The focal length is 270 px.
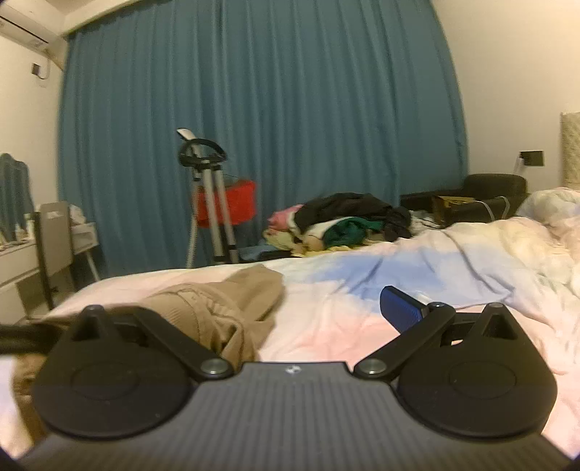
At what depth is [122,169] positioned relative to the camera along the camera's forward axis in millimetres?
1502

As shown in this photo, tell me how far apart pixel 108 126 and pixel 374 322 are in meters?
1.961

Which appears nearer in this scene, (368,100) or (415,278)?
(415,278)

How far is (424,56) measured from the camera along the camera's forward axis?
1.551 m

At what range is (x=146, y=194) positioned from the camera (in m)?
1.547

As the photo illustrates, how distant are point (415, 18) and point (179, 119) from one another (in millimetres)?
1936

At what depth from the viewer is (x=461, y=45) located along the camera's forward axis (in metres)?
1.381

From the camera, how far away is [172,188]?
5.135 feet

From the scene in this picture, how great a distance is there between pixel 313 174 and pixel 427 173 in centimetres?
81.8

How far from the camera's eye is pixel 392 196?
1.672m

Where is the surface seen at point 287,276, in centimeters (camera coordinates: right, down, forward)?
(-1.4, 11.1, 56.7)

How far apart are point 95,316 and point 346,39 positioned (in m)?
1.989

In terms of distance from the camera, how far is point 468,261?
1.527ft

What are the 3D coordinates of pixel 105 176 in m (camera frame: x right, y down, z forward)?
(-1.293, -0.332, 1.488)

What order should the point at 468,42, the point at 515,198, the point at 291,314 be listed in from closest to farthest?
the point at 291,314
the point at 515,198
the point at 468,42

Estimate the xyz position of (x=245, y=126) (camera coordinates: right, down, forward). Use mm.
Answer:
(-301, -603, 1565)

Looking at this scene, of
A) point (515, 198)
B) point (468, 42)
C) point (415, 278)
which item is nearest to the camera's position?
point (415, 278)

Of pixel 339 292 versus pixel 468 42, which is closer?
pixel 339 292

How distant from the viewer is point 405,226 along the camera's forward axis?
48.37 inches

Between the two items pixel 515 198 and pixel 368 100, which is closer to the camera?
pixel 515 198

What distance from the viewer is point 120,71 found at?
139.9cm

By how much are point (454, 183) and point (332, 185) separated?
3.168ft

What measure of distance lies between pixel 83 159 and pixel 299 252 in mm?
1655
